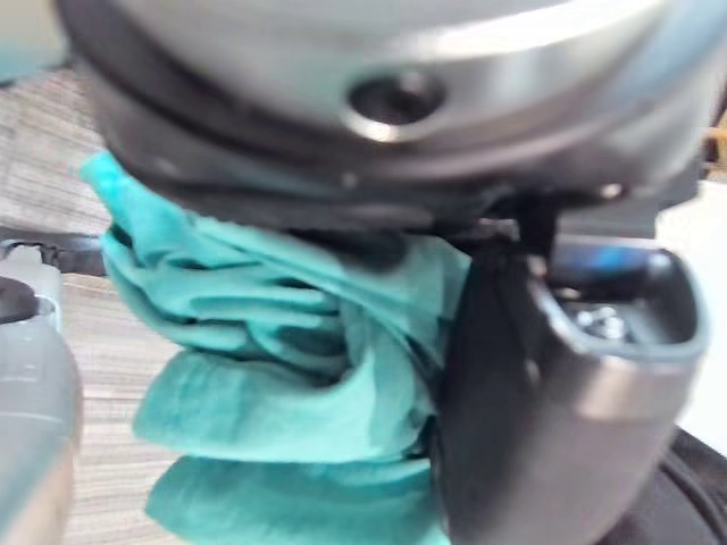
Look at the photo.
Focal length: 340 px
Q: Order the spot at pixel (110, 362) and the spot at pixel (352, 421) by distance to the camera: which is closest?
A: spot at pixel (352, 421)
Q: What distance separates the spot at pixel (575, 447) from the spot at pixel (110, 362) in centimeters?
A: 83.5
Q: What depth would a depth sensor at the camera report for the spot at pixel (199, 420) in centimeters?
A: 7.1
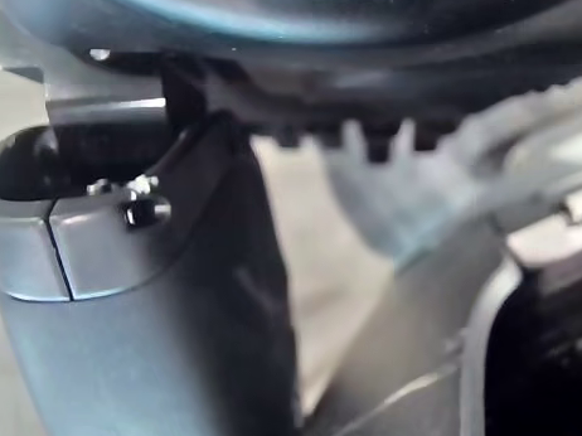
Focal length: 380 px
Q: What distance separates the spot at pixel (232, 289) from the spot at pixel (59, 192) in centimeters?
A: 3.1
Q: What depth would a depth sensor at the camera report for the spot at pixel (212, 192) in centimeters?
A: 6.2
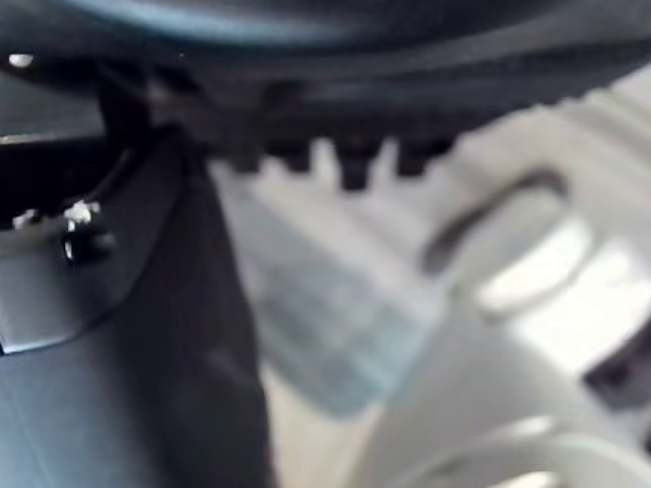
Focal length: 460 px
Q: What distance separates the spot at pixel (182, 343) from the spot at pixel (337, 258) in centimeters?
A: 61.6
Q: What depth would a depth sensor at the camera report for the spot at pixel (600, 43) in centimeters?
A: 6.4
